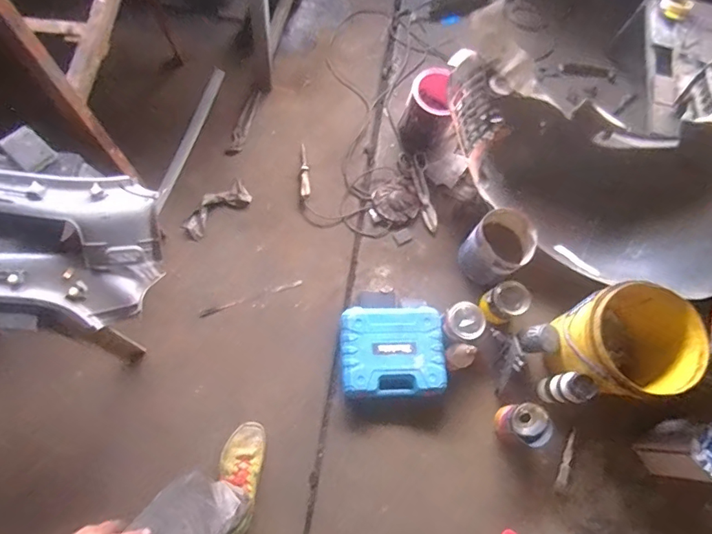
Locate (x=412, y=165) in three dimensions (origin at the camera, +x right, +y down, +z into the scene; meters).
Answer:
(0.180, -0.329, 1.515)

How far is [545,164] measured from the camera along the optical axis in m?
1.48

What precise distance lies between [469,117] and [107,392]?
50.62 inches

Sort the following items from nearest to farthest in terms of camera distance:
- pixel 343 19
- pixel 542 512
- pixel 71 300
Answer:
pixel 71 300, pixel 542 512, pixel 343 19

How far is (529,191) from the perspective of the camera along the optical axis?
5.020ft

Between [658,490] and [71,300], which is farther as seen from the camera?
[658,490]

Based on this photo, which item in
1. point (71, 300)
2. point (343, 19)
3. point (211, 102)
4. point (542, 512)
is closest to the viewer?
point (71, 300)

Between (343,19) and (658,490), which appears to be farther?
(343,19)

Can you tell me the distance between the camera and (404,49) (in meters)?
1.62

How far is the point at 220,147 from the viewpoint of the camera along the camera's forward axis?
4.750ft

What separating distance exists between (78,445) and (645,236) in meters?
1.69

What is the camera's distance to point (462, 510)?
1.23 meters

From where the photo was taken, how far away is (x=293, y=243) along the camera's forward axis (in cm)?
139.3

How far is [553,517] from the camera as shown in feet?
4.09

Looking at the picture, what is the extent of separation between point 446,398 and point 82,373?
100.4 cm

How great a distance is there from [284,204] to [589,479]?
1.15 metres

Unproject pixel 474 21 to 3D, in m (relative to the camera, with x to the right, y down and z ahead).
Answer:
(0.390, -0.808, 1.553)

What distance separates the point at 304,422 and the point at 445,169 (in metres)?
0.88

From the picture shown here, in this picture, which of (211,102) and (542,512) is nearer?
(542,512)

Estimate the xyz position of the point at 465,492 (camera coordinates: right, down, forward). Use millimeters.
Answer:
(289, 595, 1244)

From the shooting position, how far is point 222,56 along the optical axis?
4.992 ft

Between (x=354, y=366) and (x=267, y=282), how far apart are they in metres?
0.35

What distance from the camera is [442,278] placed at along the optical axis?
56.30 inches
